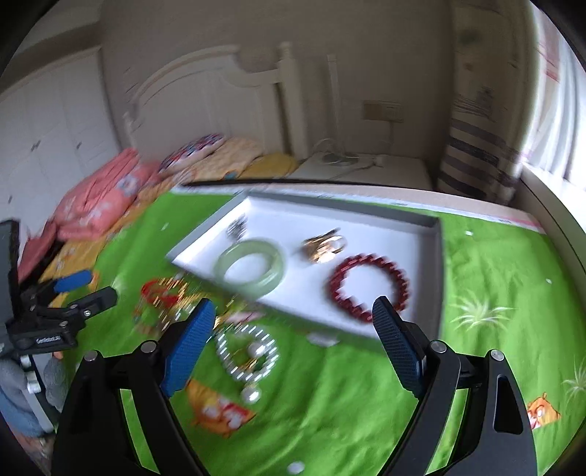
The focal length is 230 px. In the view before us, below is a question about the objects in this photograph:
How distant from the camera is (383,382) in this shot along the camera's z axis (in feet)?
0.444

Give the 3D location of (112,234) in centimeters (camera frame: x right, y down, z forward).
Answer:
(-82.1, -3.7, 77.0)

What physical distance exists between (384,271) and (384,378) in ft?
0.362

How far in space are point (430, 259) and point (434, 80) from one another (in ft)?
2.867

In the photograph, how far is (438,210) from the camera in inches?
11.52

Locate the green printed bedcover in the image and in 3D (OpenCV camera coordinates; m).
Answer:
(330, 421), at (0.025, 0.125, 0.119)

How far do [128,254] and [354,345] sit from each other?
366 millimetres

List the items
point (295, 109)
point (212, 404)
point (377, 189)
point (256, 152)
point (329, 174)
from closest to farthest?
point (212, 404) → point (377, 189) → point (329, 174) → point (295, 109) → point (256, 152)

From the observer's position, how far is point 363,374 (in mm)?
144

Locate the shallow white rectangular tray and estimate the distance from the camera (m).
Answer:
(429, 278), 0.194 m

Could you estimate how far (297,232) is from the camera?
29.1cm

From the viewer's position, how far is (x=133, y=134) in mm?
1357

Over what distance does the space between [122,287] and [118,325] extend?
72 millimetres

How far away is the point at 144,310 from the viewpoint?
0.216 m

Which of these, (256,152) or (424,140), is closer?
(424,140)

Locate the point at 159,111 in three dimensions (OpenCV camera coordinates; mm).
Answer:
(-915, -885, 1133)

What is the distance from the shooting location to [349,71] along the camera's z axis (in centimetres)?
72.3

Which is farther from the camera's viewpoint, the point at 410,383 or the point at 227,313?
the point at 227,313

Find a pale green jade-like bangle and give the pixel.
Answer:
(253, 271)

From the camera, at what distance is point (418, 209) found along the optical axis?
0.300 metres

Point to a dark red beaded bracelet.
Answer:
(366,289)
